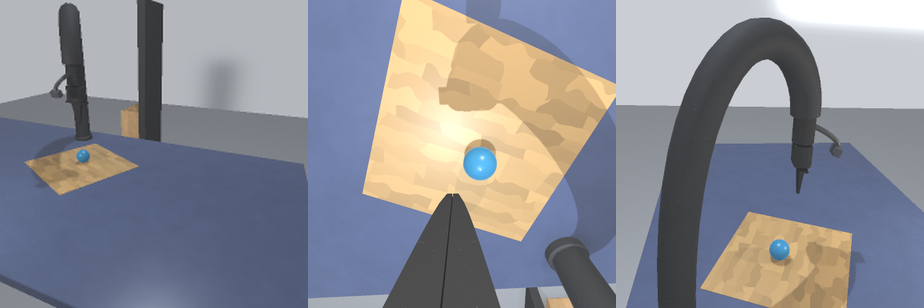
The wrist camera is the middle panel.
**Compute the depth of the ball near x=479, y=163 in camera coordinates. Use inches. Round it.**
11

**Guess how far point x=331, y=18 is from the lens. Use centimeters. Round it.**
25

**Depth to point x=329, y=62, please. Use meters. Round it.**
0.27

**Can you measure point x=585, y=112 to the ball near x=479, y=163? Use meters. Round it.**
0.20

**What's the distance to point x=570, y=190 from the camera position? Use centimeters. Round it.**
35

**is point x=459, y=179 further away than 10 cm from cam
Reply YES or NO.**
YES.

